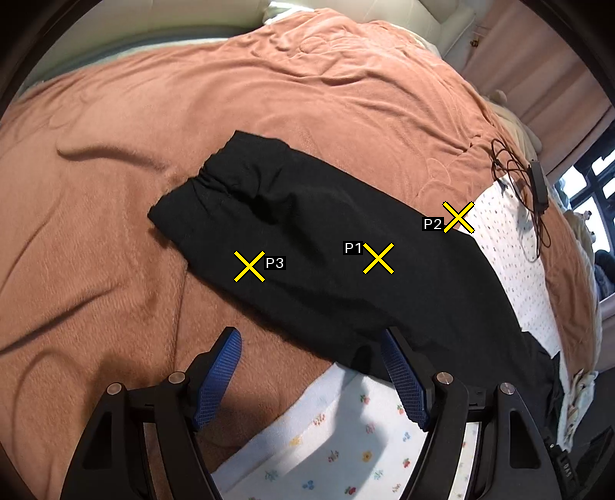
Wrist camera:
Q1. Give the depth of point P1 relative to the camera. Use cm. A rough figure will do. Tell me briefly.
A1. 14 cm or so.

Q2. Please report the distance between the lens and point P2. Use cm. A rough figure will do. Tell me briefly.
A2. I'd estimate 28 cm.

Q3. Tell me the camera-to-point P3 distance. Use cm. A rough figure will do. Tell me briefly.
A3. Around 12 cm.

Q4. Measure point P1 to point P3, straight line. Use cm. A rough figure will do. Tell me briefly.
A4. I get 8 cm.

